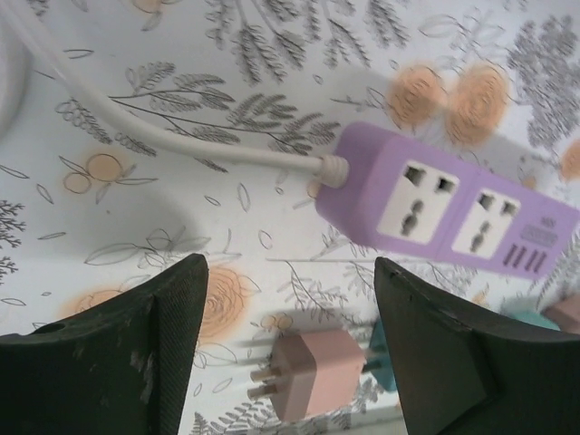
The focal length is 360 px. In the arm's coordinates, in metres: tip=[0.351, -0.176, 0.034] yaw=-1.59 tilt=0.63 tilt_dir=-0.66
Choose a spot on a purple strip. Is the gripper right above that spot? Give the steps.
Purple strip: at (453, 209)
Spot straight below the gripper: (269, 240)
Gap right in the picture ≈ 0.080 m
Gap up in the picture ≈ 0.015 m
Picture right, in the arm's axes = (cos(yaw), sin(yaw)) = (cos(-1.59), sin(-1.59)) = (-0.019, -1.000)
Picture up, in the arm's axes = (-sin(yaw), cos(yaw)) = (1.000, -0.019)
Move = gap right × picture right + gap up × picture up = 0.080 × (-0.019, -1.000) + 0.015 × (1.000, -0.019) = (0.013, -0.080) m
New position = tip + move = (0.351, -0.176) + (0.013, -0.080) = (0.364, -0.256) m
Distance to move = √(0.013² + (-0.080)²) = 0.081 m
Lined up (within 0.02 m)? 0.081 ≥ 0.02, so no
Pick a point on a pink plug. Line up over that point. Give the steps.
Pink plug: at (312, 372)
Spot straight below the gripper: (269, 240)
Gap right in the picture ≈ 0.012 m
Gap up in the picture ≈ -0.067 m
Picture right, in the arm's axes = (cos(yaw), sin(yaw)) = (cos(-1.59), sin(-1.59)) = (-0.019, -1.000)
Picture up, in the arm's axes = (-sin(yaw), cos(yaw)) = (1.000, -0.019)
Move = gap right × picture right + gap up × picture up = 0.012 × (-0.019, -1.000) + (-0.067) × (1.000, -0.019) = (-0.067, -0.011) m
New position = tip + move = (0.351, -0.176) + (-0.067, -0.011) = (0.284, -0.187) m
Distance to move = √((-0.067)² + (-0.011)²) = 0.068 m
Lined up before moving (within 0.02 m)? 0.068 ≥ 0.02, so no
